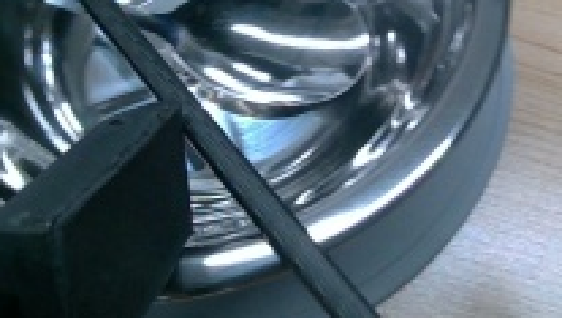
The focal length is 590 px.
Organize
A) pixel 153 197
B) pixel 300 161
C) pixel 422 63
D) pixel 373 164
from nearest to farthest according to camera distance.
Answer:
pixel 153 197
pixel 373 164
pixel 422 63
pixel 300 161

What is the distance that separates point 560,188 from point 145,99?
0.363 ft

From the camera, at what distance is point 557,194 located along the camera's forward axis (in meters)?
0.15

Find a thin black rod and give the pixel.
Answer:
(213, 139)

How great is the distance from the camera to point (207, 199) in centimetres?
12.8

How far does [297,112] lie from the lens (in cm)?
15.0

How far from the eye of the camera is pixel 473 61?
0.352 ft

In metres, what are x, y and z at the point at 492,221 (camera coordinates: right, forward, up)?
(0.054, 0.146, -0.016)

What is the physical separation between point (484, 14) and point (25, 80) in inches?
4.27

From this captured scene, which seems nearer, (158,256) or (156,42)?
(158,256)

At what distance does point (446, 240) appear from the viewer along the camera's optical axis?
0.472 ft

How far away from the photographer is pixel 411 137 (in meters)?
0.10

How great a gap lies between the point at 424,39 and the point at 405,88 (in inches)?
0.54

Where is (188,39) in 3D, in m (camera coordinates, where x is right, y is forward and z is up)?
(-0.023, 0.152, 0.030)

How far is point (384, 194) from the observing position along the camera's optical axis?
10.0cm

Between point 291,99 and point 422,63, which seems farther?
point 291,99

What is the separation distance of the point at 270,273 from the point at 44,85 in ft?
0.28

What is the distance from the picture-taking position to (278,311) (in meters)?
0.14
